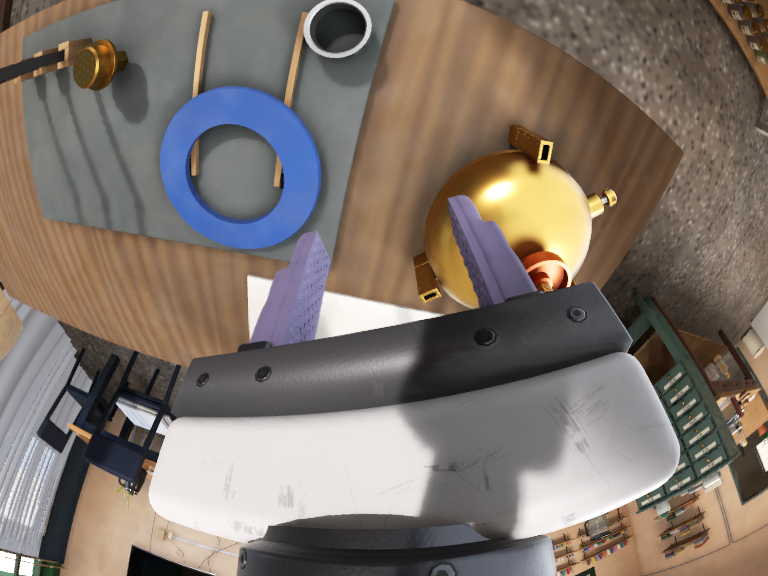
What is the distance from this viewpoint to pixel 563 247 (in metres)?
0.234

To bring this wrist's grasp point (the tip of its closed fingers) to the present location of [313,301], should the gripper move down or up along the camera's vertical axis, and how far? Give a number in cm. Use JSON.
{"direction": "down", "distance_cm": 3.4}

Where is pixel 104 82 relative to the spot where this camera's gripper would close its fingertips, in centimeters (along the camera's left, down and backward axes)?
(25.3, -15.7, 0.0)

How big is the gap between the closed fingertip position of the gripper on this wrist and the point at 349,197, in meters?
0.159

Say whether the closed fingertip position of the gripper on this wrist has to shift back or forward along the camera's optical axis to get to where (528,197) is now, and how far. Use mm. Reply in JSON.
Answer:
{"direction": "forward", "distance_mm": 64}

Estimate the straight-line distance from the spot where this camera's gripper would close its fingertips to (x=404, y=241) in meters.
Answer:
0.179

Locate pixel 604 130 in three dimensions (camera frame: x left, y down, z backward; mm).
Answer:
(-229, -164, -234)

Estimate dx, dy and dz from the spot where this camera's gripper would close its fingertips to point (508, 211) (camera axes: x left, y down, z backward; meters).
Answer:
(-0.095, -0.031, -0.070)

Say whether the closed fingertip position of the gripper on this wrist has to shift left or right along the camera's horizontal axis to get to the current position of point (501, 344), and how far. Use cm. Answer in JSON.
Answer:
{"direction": "right", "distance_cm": 2.2}

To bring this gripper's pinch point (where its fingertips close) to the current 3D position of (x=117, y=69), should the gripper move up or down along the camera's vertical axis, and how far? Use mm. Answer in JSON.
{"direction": "up", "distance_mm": 180}

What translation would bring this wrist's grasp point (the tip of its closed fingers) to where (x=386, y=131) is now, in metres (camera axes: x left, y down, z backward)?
(-0.001, -0.111, -0.101)

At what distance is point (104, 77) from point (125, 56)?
0.039 meters

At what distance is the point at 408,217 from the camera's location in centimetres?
30.8

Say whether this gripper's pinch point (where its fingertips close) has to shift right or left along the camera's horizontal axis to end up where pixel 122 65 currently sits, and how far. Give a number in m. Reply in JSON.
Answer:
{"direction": "left", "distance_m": 0.252}

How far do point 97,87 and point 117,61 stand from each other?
0.110ft

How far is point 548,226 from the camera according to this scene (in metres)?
0.223

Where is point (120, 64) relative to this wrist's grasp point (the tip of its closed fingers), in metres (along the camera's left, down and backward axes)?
(0.251, -0.183, -0.009)

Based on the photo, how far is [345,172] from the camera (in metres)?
0.266

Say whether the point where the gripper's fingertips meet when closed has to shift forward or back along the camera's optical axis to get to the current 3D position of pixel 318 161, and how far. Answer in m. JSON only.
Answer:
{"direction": "forward", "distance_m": 0.095}
